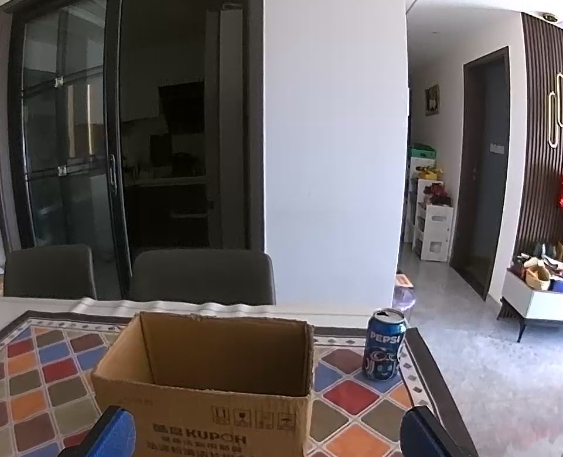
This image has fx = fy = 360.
Work out which of point (505, 190) and point (298, 407) is closer to the camera.
(a) point (298, 407)
(b) point (505, 190)
Answer:
(a) point (298, 407)
Give the depth of point (363, 445) relative to the camera.
(a) 0.40 m
(b) 0.23 m
Answer:
(a) 0.40 m
how far point (440, 95) from point (505, 190)
(a) 0.91 m
(b) 6.48 m
(c) 3.37 m
(d) 1.76 m
Answer:
(d) 1.76 m
